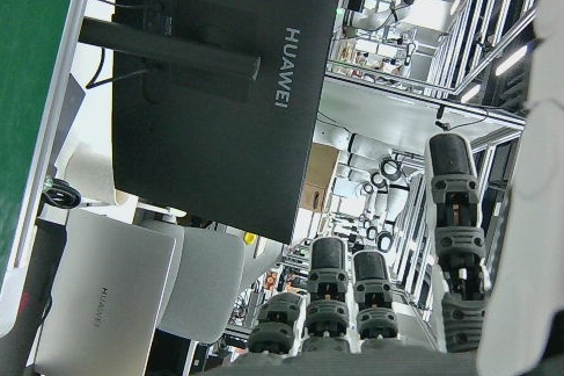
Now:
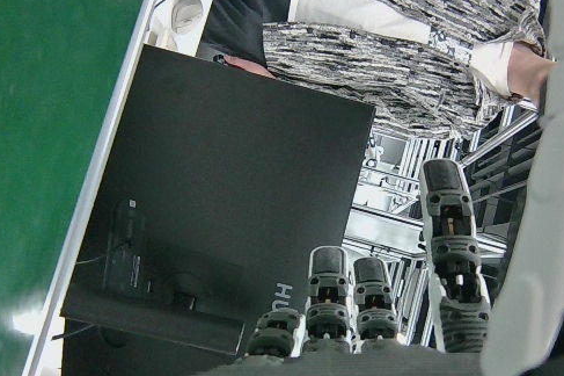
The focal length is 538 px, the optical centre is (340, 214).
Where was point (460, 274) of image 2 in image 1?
moved
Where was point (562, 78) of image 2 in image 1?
moved
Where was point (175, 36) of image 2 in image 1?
out of view
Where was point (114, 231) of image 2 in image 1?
out of view
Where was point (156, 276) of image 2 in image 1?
[187, 33]
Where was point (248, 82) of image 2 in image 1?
out of view
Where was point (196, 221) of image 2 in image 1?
out of view
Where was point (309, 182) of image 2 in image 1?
out of view
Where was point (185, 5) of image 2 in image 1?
out of view
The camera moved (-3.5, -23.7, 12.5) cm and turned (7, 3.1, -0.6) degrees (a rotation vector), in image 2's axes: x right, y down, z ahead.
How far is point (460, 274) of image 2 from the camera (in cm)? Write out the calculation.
Same point in image 1: it moved, so can't triangulate
Depth: about 19.0 cm
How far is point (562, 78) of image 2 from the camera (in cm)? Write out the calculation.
Same point in image 1: it moved, so can't triangulate
Depth: about 10.1 cm
